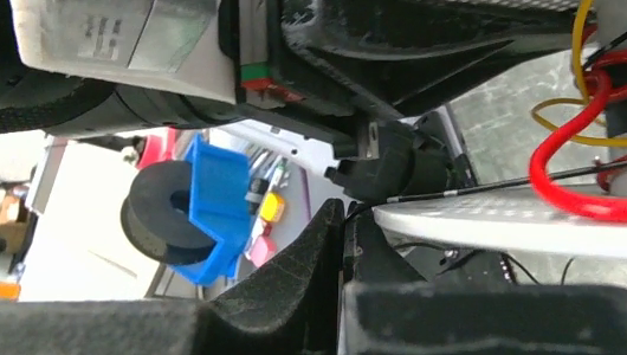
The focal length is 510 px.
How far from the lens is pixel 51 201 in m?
1.35

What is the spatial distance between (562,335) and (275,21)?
0.347 feet

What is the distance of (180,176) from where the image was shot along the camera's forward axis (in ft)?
3.37

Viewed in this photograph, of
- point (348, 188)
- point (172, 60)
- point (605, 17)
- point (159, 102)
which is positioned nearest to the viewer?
point (172, 60)

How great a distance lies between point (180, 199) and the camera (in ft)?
3.31

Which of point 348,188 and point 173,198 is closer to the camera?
point 348,188

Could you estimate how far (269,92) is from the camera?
131 mm

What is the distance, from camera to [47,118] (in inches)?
7.41

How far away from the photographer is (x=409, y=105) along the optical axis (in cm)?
19.6

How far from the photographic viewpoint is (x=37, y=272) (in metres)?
2.66

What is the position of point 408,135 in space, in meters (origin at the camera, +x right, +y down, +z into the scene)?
(0.098, -0.043, 0.521)

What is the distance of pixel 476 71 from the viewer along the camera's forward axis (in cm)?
18.8

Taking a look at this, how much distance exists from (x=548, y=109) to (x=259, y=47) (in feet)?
1.44

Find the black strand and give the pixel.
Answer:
(473, 188)

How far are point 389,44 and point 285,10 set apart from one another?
3.2 centimetres

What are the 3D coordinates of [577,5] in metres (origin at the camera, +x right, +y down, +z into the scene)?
(0.087, -0.057, 0.158)

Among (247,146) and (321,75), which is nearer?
(321,75)

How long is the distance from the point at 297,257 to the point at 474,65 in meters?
0.12
